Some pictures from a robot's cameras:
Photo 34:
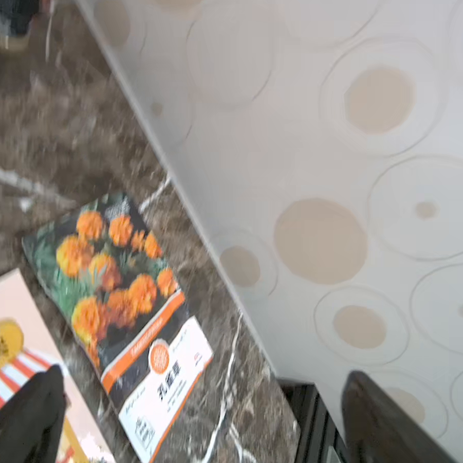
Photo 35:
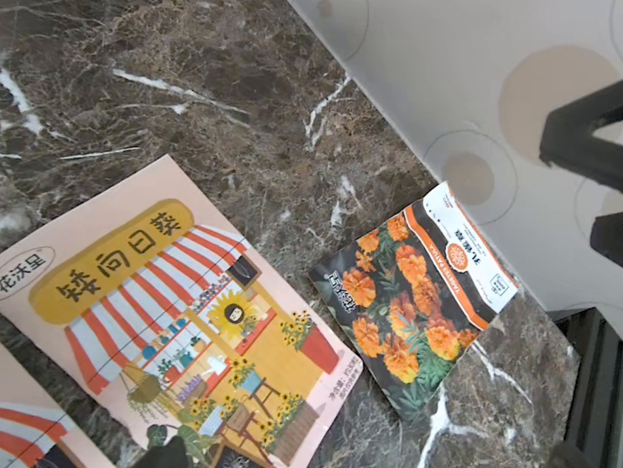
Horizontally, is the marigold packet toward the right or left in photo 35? right
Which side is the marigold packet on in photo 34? left
